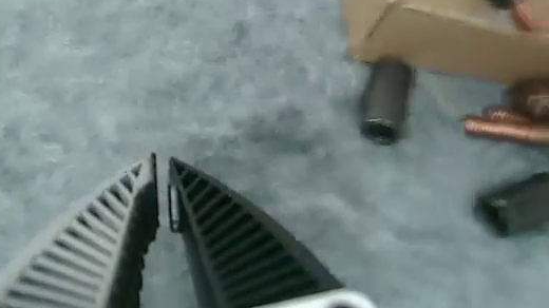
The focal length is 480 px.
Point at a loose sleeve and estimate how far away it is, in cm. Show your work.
Location: (385, 99)
Edges: (361, 96), (408, 105)
Size in pixels = √((408 − 361)² + (105 − 96)²) = 48 px
Real size ≈ 1.9 cm
Distance = focal length × real size / size in pixels = 480 × 1.9 / 48 = 19.0 cm
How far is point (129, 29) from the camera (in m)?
0.210
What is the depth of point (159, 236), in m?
0.169
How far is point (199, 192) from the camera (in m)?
0.110
